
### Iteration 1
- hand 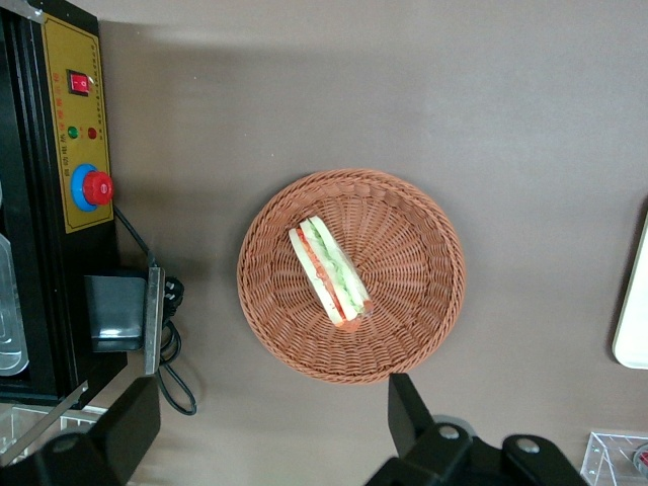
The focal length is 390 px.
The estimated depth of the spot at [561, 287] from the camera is 22 inches.
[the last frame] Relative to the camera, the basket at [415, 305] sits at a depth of 22 inches.

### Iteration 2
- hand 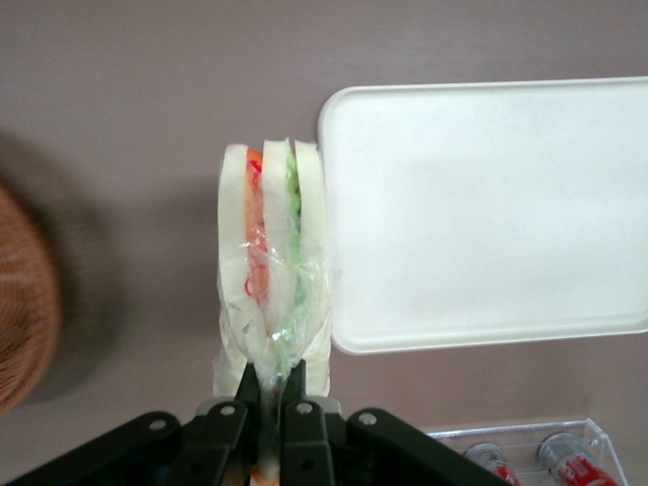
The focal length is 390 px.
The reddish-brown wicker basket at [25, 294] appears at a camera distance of 13 inches.
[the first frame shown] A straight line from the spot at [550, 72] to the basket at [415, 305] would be 13 inches long.
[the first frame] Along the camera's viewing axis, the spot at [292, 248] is 21 inches out.
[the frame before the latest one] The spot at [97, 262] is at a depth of 21 inches.
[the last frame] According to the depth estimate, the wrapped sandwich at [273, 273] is 6 inches from the camera.
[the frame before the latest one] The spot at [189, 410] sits 25 inches from the camera.
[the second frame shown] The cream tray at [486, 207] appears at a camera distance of 16 inches.
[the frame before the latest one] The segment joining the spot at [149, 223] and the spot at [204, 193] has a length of 4 inches.
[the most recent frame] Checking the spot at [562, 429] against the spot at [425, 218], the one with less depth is the spot at [425, 218].
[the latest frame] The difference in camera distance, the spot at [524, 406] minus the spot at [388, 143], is 4 inches.
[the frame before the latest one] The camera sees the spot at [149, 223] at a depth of 22 inches.
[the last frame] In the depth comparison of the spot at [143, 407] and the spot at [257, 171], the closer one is the spot at [257, 171].
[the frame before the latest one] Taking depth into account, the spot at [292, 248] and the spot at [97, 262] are 10 inches apart.
